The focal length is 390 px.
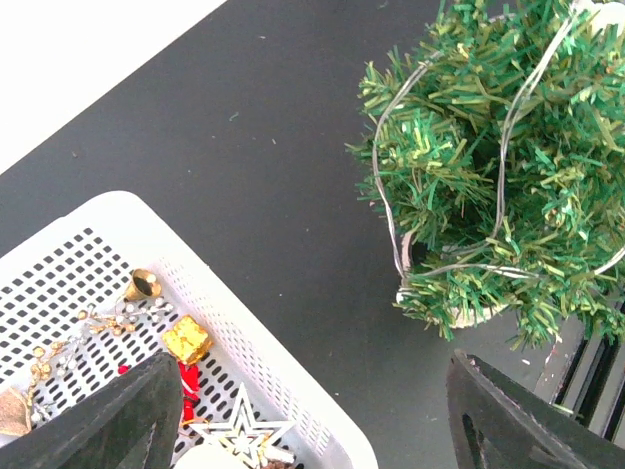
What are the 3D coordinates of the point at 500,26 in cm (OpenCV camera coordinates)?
(8.0, -8.8, 16.6)

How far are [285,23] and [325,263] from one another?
0.459 metres

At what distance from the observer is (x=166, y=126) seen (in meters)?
0.564

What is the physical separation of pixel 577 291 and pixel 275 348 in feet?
0.604

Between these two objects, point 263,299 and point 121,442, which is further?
point 263,299

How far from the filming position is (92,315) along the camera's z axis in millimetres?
400

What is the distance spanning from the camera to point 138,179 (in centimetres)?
51.7

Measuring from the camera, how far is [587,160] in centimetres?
15.2

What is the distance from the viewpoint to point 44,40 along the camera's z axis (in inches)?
20.82

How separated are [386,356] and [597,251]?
0.722 ft

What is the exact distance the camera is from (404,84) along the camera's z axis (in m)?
0.204

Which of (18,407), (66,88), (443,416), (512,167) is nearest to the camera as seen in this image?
(512,167)

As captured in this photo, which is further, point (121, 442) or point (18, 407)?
point (18, 407)

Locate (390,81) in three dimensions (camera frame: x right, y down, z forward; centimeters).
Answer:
(4.3, -8.5, 21.9)

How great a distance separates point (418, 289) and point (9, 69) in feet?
1.972

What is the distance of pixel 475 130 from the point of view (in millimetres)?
201

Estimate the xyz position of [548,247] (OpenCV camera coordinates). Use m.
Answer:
(0.106, 0.006, 0.174)

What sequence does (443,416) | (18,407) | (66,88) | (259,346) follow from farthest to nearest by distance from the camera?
(66,88) > (18,407) > (443,416) > (259,346)

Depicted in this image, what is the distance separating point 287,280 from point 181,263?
0.125 m

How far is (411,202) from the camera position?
0.735ft

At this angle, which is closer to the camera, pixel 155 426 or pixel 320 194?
pixel 155 426

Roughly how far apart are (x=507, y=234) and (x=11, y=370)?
17.70 inches

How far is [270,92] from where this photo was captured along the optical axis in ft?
1.882
